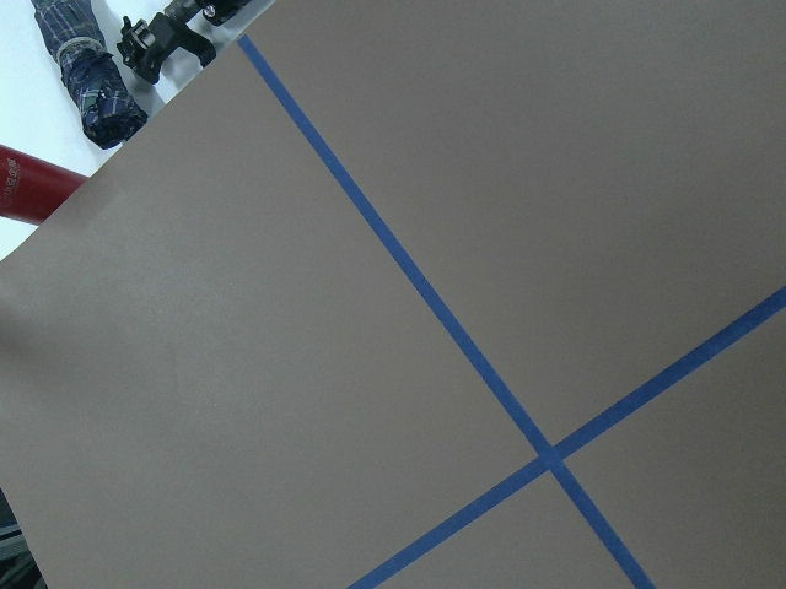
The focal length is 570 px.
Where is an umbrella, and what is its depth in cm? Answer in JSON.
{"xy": [111, 111], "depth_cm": 56.1}
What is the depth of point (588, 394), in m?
0.366
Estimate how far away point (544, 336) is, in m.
0.377
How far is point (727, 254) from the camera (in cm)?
35.1
